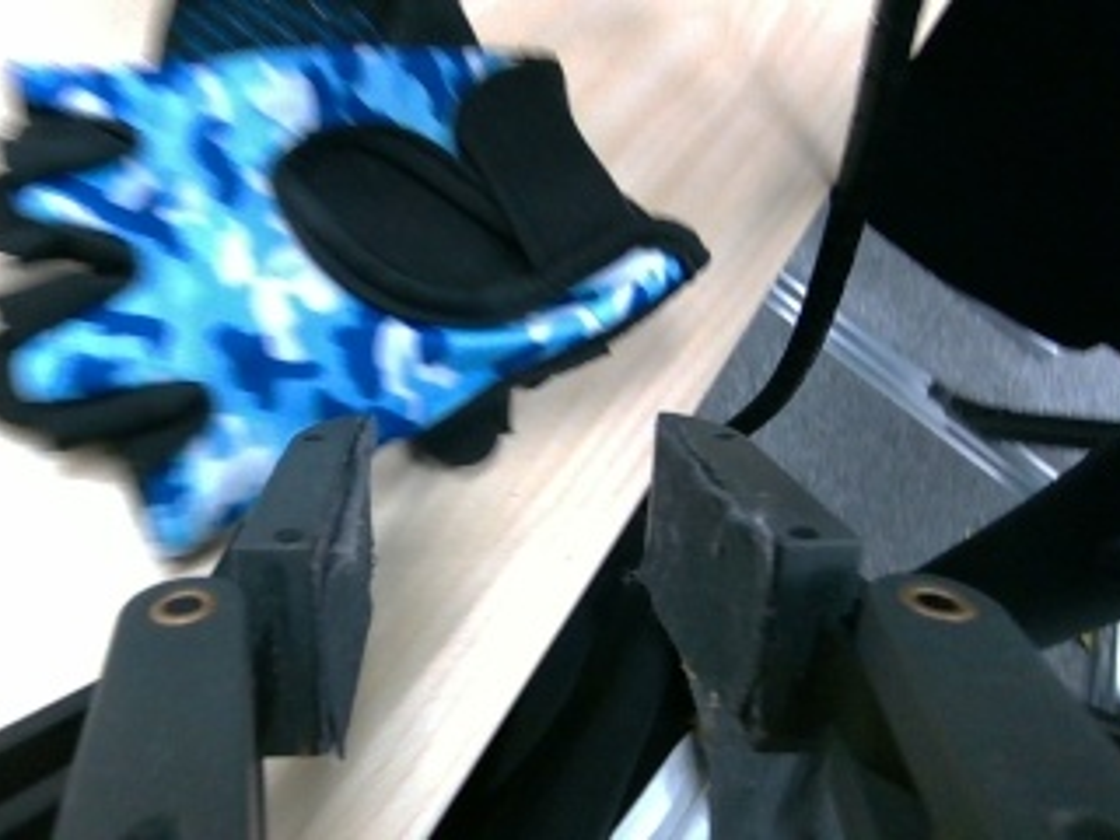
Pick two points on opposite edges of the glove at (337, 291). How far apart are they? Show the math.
True span ≈ 12.9 cm
Edges: (2, 319), (703, 261)
Apparent span = √((703 - 2)² + (319 - 261)²) = 703 px
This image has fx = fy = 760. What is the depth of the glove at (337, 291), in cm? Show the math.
Distance = focal length × true span / apparent span = 760 × 12.9 / 703 = 13.9 cm
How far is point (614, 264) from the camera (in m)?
0.150
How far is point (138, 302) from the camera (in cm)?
12.3
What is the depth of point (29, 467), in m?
0.122
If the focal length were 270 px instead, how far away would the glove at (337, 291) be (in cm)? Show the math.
Distance = focal length × true span / apparent span = 270 × 12.9 / 703 = 5.0 cm
